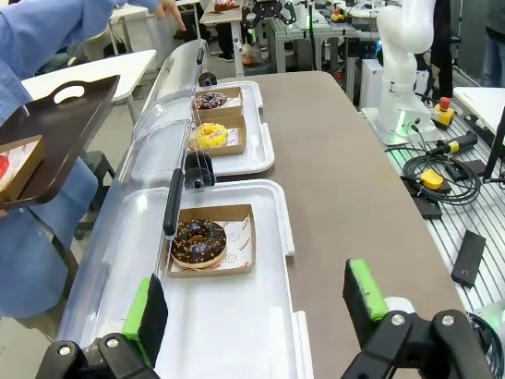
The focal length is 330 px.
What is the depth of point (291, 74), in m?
1.077
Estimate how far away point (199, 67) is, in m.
0.701
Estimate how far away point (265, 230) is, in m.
0.544
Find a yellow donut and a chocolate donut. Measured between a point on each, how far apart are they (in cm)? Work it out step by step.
Yellow donut: at (211, 133), depth ≈ 75.7 cm
Chocolate donut: at (199, 241), depth ≈ 51.6 cm
Gap in the image plane ≈ 20.0 cm
Depth gap = 75.7 - 51.6 = 24.1 cm
Total distance = √(gap in the image plane² + depth gap²) = √(20.0² + 24.1²) = 31.3 cm
